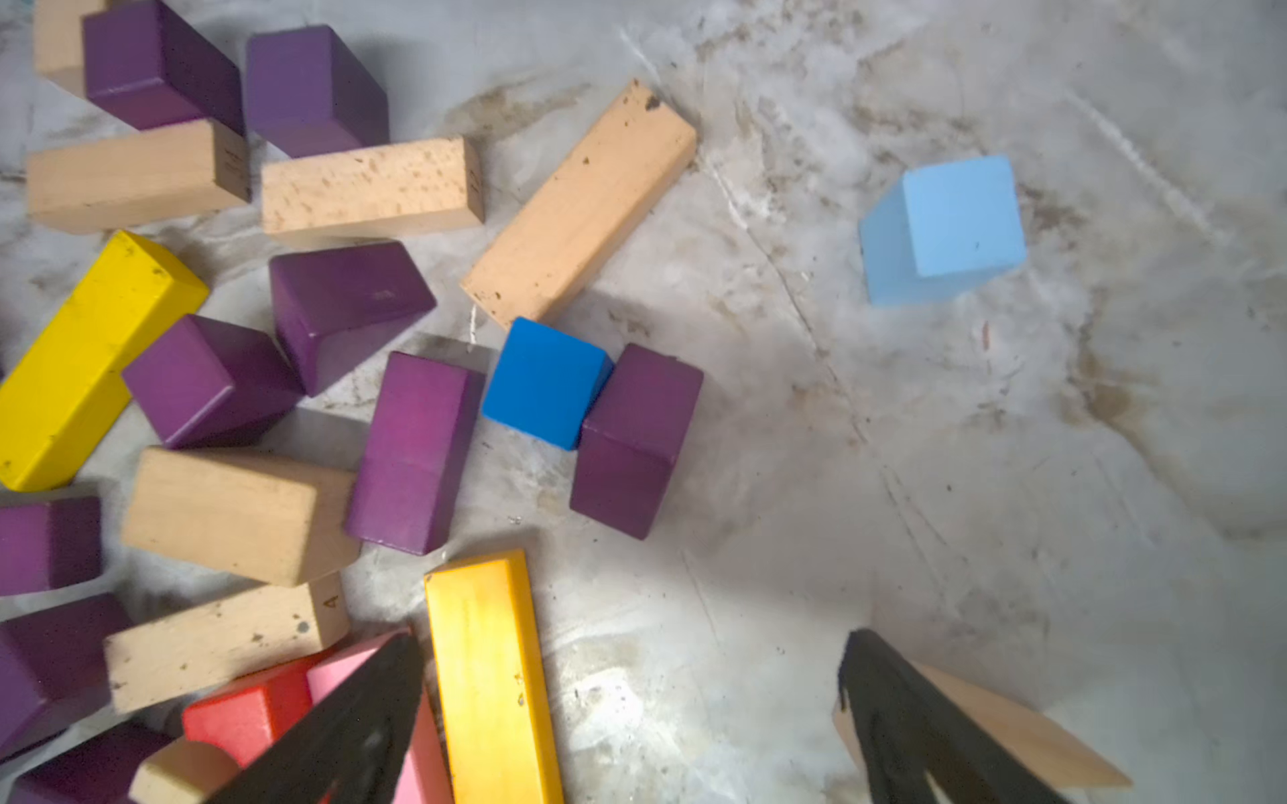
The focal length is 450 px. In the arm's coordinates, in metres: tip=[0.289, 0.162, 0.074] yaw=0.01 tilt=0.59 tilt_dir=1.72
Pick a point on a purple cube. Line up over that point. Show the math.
Purple cube: pixel (641, 414)
Spot straight below the gripper: (653, 582)
Offset right in the picture ≈ -0.002 m
Offset up in the picture ≈ 0.052 m
Picture right, in the arm's axes = (cos(yaw), sin(yaw)) = (cos(0.01), sin(0.01)) = (1.000, 0.010)
Picture up, in the arm's axes = (-sin(yaw), cos(yaw)) = (-0.010, 1.000)
Move = offset right × picture right + offset up × picture up = -0.002 × (1.000, 0.010) + 0.052 × (-0.010, 1.000) = (-0.003, 0.052) m
New position = tip + move = (0.289, 0.162) + (-0.003, 0.052) = (0.286, 0.214) m
Length of the move = √((-0.003)² + 0.052²) = 0.052 m
Lined up before moving (within 0.02 m)? 0.052 ≥ 0.02, so no
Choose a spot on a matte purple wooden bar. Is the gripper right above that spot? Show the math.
Matte purple wooden bar: pixel (212, 380)
Spot straight below the gripper: (653, 582)
Offset right in the picture ≈ -0.138 m
Offset up in the picture ≈ 0.061 m
Picture right, in the arm's axes = (cos(yaw), sin(yaw)) = (cos(0.01), sin(0.01)) = (1.000, 0.010)
Picture up, in the arm's axes = (-sin(yaw), cos(yaw)) = (-0.010, 1.000)
Move = offset right × picture right + offset up × picture up = -0.138 × (1.000, 0.010) + 0.061 × (-0.010, 1.000) = (-0.139, 0.060) m
New position = tip + move = (0.289, 0.162) + (-0.139, 0.060) = (0.150, 0.222) m
Length of the move = √((-0.139)² + 0.060²) = 0.151 m
Lined up (within 0.02 m)? 0.151 ≥ 0.02, so no
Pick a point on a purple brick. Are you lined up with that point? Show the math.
Purple brick: pixel (355, 294)
Spot straight below the gripper: (653, 582)
Offset right in the picture ≈ -0.100 m
Offset up in the picture ≈ 0.090 m
Picture right, in the arm's axes = (cos(yaw), sin(yaw)) = (cos(0.01), sin(0.01)) = (1.000, 0.010)
Picture up, in the arm's axes = (-sin(yaw), cos(yaw)) = (-0.010, 1.000)
Move = offset right × picture right + offset up × picture up = -0.100 × (1.000, 0.010) + 0.090 × (-0.010, 1.000) = (-0.101, 0.089) m
New position = tip + move = (0.289, 0.162) + (-0.101, 0.089) = (0.188, 0.251) m
Length of the move = √((-0.101)² + 0.089²) = 0.135 m
Lined up (within 0.02 m)? 0.135 ≥ 0.02, so no
